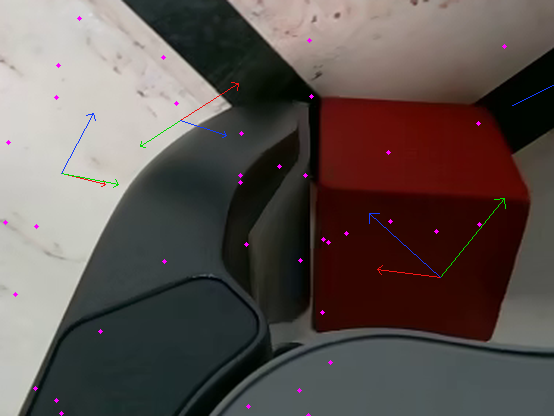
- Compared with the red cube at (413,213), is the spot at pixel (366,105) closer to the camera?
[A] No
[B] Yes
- [A] No
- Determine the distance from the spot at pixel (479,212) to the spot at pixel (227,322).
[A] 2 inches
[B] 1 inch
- [A] 2 inches
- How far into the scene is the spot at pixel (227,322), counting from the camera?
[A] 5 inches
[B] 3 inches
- [B] 3 inches
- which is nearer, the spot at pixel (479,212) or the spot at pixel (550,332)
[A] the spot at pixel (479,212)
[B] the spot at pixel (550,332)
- [A] the spot at pixel (479,212)
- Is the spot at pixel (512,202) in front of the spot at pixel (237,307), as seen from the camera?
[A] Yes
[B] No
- [B] No
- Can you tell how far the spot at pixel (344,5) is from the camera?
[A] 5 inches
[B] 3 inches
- [A] 5 inches
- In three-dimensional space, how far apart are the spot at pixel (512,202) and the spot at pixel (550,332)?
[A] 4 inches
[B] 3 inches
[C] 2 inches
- [A] 4 inches
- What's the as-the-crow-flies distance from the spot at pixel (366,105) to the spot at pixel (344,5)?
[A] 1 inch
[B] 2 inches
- [A] 1 inch
